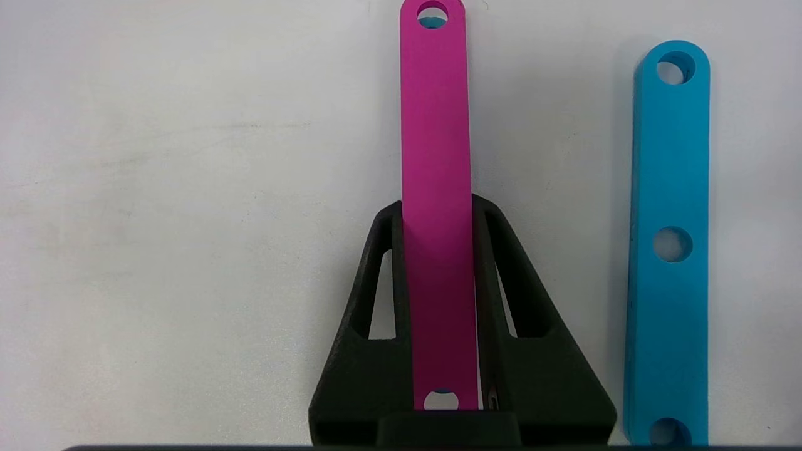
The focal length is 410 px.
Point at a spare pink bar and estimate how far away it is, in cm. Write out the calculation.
Pixel: (436, 157)
Edge pixels: (401, 207), (471, 203)
Size in the image = sqrt((471 - 401)**2 + (207 - 203)**2) = 70 px
True size ~ 2.0 cm
Distance from the camera = focal length * true size / size in the image = 410 * 2.0 / 70 = 11.7 cm
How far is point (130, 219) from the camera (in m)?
0.146
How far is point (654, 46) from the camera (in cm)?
12.5
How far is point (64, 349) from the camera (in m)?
0.144
